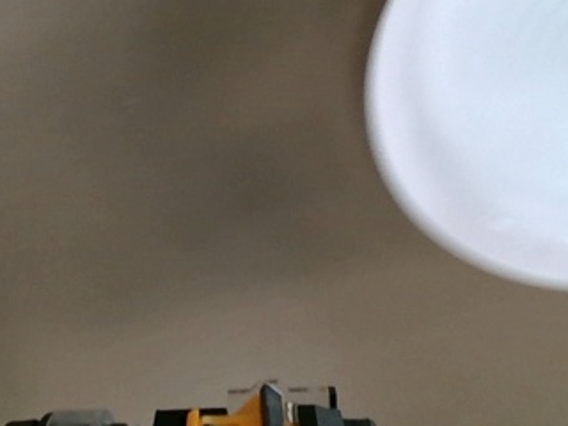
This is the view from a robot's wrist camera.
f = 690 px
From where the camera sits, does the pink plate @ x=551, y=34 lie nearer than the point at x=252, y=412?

no

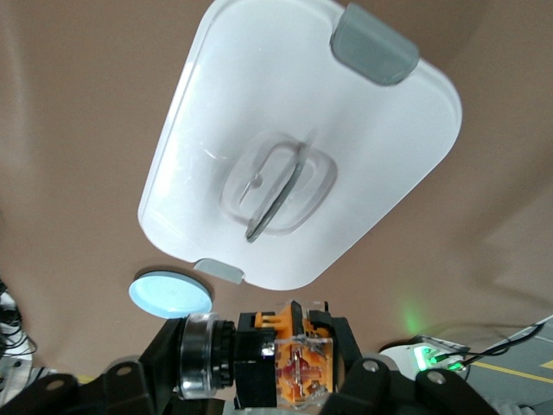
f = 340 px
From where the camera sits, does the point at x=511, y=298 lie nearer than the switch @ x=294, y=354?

no

